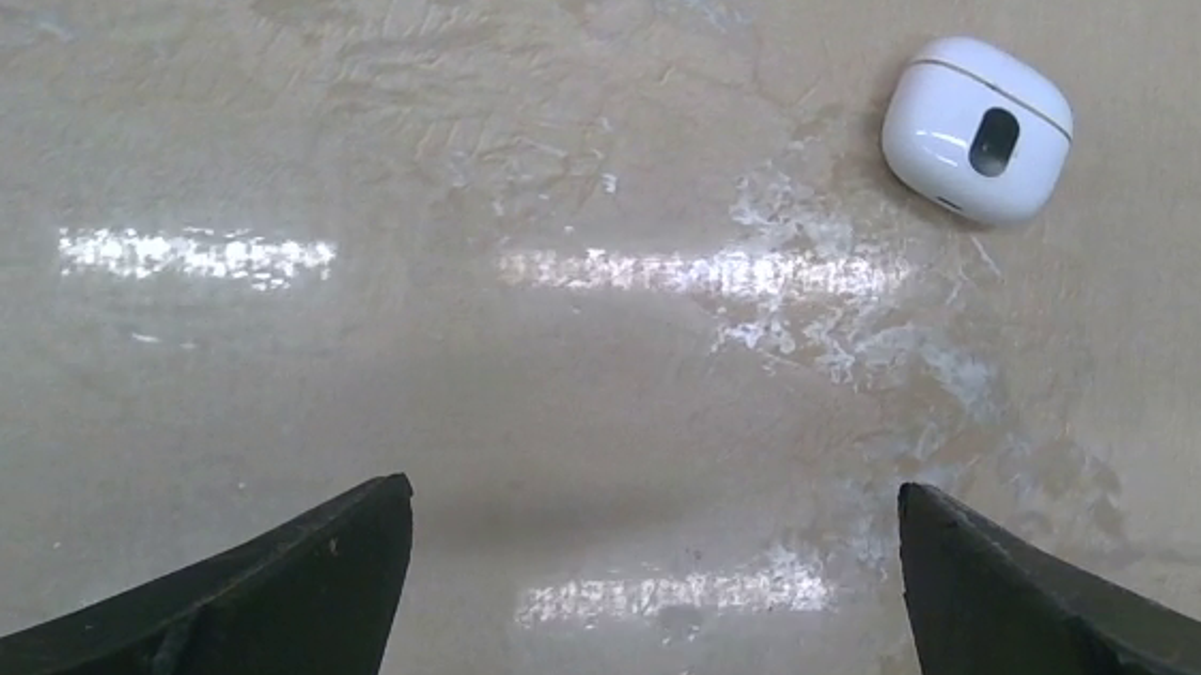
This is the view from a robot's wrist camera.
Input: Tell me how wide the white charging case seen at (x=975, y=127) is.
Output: Probably around 5.2 cm.
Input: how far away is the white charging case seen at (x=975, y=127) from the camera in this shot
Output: Depth: 22.5 cm.
